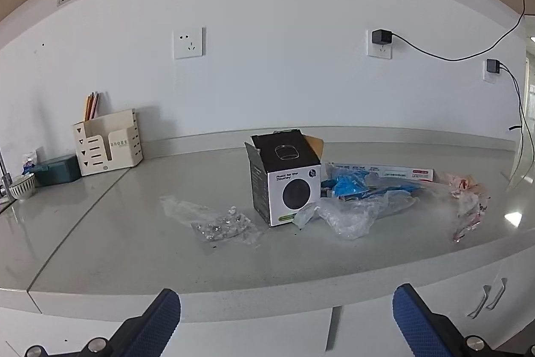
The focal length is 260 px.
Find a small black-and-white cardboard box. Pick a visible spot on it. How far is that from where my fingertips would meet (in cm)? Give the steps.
Where the fingertips would meet: pixel (287, 282), depth ≈ 13.1 cm
Small black-and-white cardboard box: pixel (283, 163), depth ≈ 35.3 cm
Forward = object depth − fingertip depth = 35.3 − 13.1 = 22.2 cm
Right of the fingertips ≈ -0.5 cm
Down from the fingertips ≈ -10.3 cm
Straight-line distance = √(forward² + right² + down²) = √(22.2² + (-0.5)² + (-10.3)²) = 24.5 cm
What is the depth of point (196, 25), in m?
0.59
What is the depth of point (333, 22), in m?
0.65
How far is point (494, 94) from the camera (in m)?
0.83
